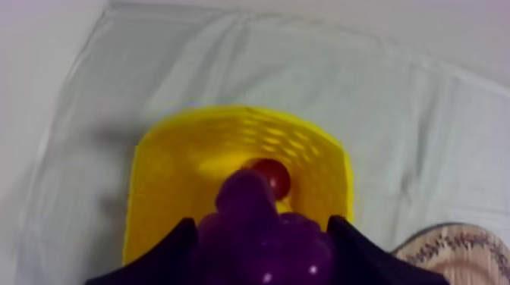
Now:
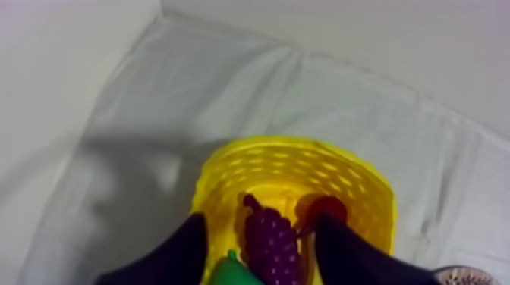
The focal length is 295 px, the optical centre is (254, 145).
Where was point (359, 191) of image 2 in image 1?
[313, 154]
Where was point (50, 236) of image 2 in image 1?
[32, 239]
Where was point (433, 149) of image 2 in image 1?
[405, 98]
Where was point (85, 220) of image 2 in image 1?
[59, 220]
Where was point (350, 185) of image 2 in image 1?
[303, 148]
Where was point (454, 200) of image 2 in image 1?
[436, 151]
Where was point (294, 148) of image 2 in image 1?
[229, 117]
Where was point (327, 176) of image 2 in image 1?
[278, 142]
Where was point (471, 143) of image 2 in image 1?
[450, 87]
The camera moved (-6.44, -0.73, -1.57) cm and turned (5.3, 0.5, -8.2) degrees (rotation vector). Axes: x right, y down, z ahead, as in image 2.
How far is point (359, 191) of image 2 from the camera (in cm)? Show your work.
Match in image 1: (313, 154)
Lens distortion: too large to triangulate
Depth by eye ≈ 31.1 cm
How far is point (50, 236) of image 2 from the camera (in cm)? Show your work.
Match in image 1: (32, 239)
Lens distortion: too large to triangulate
Depth by eye ≈ 33.3 cm
